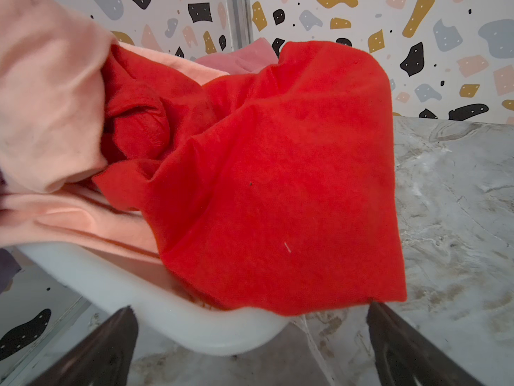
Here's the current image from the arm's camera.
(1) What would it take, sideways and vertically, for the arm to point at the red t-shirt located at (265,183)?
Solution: 0.8 cm right, then 3.9 cm up
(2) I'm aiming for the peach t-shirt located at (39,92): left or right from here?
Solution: left
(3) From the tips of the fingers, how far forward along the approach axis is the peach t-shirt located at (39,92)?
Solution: 5.6 cm
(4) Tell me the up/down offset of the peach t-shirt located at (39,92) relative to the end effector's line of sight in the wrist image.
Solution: 7.5 cm up
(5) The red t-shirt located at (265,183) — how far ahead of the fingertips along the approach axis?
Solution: 3.7 cm
